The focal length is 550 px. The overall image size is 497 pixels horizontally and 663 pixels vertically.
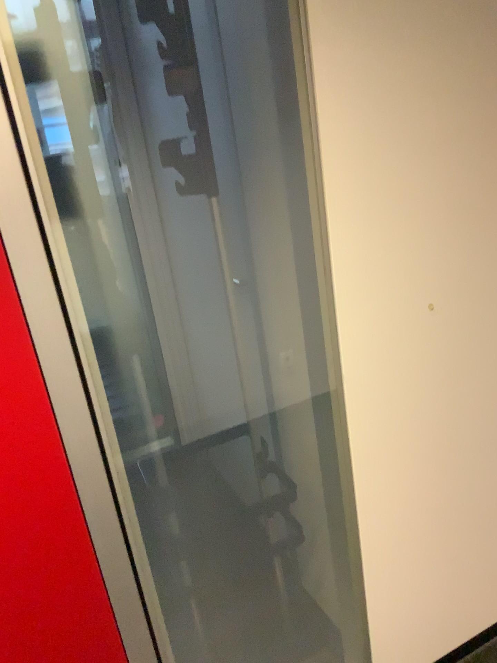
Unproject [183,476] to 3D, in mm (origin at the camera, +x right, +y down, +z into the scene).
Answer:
(-299, 717, 2588)

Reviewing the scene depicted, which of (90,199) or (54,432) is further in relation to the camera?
(90,199)

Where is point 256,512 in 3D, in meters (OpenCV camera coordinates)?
(0.03, 0.73, 2.13)

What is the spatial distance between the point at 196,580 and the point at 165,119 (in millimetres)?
1651

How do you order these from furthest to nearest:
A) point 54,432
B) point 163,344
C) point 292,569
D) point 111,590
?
point 163,344
point 292,569
point 111,590
point 54,432

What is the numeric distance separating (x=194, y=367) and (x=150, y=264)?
514mm

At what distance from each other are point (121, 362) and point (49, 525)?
1.13 feet

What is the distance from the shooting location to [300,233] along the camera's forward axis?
3.38ft

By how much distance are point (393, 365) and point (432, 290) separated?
6.9 inches

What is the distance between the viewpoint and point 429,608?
4.58 feet

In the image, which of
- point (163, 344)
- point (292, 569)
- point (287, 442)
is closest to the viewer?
point (287, 442)

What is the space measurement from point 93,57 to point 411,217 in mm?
1810

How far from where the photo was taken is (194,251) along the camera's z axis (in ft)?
6.83

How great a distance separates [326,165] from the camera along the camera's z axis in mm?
966

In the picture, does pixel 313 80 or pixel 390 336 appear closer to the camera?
pixel 313 80

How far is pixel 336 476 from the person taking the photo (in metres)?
1.19

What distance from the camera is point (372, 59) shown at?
3.15ft

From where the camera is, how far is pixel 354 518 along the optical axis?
1.20 meters

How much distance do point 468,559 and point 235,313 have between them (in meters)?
0.94

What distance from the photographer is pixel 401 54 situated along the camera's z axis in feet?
3.22

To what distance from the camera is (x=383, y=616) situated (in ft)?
4.33

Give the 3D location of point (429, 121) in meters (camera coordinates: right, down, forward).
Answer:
(0.35, -0.39, 1.04)

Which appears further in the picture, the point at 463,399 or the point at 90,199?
the point at 463,399
